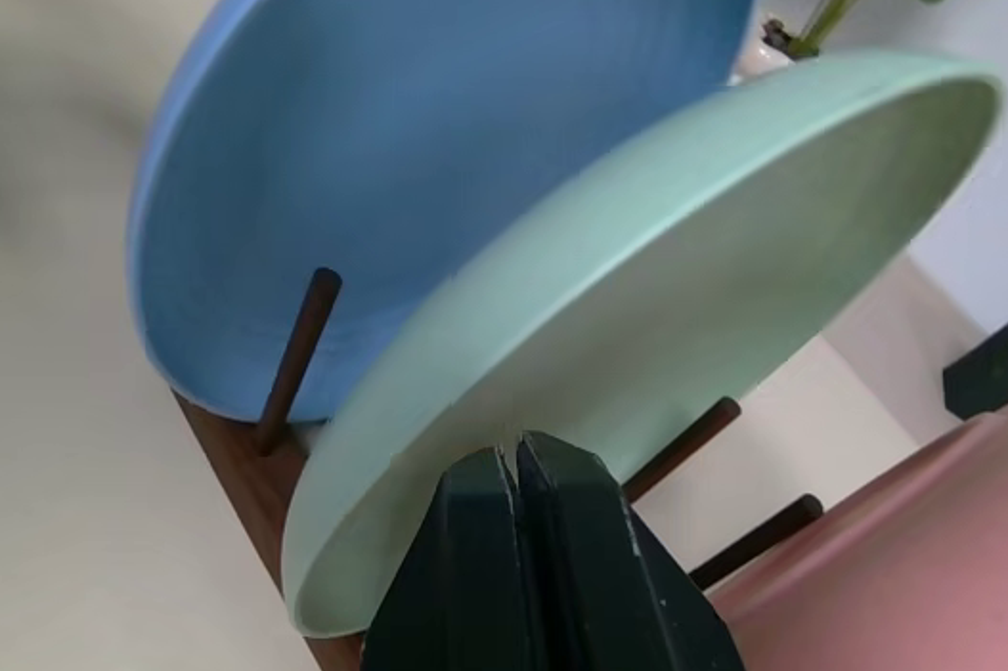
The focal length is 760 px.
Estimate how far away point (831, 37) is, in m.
0.61
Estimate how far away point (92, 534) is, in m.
0.23
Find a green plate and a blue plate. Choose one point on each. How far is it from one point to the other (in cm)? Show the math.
Green plate: pixel (760, 259), depth ≈ 16.5 cm
Blue plate: pixel (364, 117), depth ≈ 19.7 cm
Gap across the image ≈ 10.1 cm
Depth gap = 19.7 - 16.5 = 3.2 cm
Straight-line distance = √(gap across the image² + depth gap²) = √(10.1² + 3.2²) = 10.6 cm
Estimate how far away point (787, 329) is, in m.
0.19
